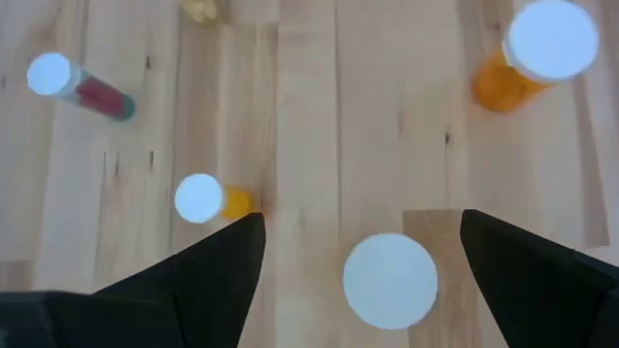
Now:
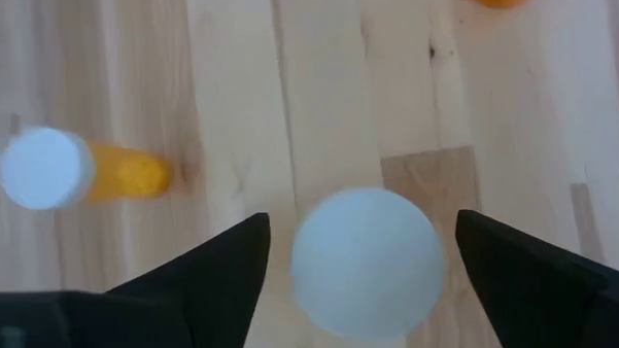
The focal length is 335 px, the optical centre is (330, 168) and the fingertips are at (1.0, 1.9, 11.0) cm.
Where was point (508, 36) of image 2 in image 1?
[503, 132]
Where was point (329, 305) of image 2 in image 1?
[367, 304]
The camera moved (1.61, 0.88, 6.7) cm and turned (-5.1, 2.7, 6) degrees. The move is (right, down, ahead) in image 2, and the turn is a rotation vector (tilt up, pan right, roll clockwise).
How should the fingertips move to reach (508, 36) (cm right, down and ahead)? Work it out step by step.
Match in image 1: (503, 132)
Lens distortion: small
With the camera's turn undone = (503, 132) rotated by (5.1, -2.7, -6) degrees = (480, 86)
Shift in y = 86 - 36 = 50 px
Pixels from centre = 86 - 168 = -82 px
Depth = (focal length * move down - pixels from centre * move ahead) / shift = (335 * 0.88 - (-82) * 6.7) / 50 = (294.8 - (-549.4)) / 50 = 844.2 / 50 = 16.9 cm
Right of the camera = (x - centre x) * depth / focal length = (508 - 330) * 16.9 / 335 = 9.0 cm
Down from the camera = (y - centre y) * depth / focal length = (36 - 168) * 16.9 / 335 = -6.7 cm
From the fingertips = (right, down, depth) - fingertips = (9.0, -6.7, 16.9) - (1.0, 1.9, 11.0) = (8.0, -8.6, 5.9) cm
If I closed now, would that point be between the fingertips? no
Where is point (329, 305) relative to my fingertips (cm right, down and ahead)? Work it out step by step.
Match in image 1: (367, 304)
Lens distortion: small
With the camera's turn undone = (367, 304) rotated by (5.1, -2.7, -6) degrees = (362, 266)
Shift in y = 266 - 305 = -39 px
Pixels from centre = 266 - 168 = 98 px
Depth = (focal length * move down - pixels from centre * move ahead) / shift = (335 * 0.88 - 98 * 6.7) / (-39) = (294.8 - 656.6) / (-39) = -361.8 / (-39) = 9.3 cm
Right of the camera = (x - centre x) * depth / focal length = (329 - 330) * 9.3 / 335 = 0.0 cm
Down from the camera = (y - centre y) * depth / focal length = (305 - 168) * 9.3 / 335 = 3.8 cm
From the fingertips = (right, down, depth) - fingertips = (0.0, 3.8, 9.3) - (1.0, 1.9, 11.0) = (-1.0, 1.9, -1.7) cm
If I closed now, would that point be between the fingertips? maybe
